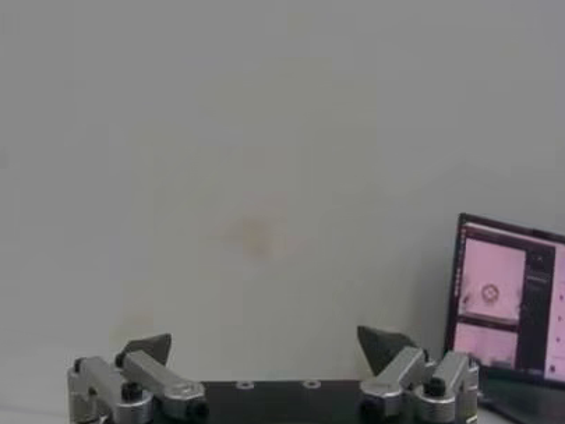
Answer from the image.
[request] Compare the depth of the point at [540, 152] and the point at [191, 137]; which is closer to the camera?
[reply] The point at [191, 137].
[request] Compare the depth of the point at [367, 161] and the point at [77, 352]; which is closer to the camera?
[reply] The point at [77, 352].
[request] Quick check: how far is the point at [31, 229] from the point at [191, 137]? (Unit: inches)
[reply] 11 inches.
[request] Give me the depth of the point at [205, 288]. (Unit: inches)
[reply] 28 inches.
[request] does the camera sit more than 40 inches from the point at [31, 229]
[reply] No.
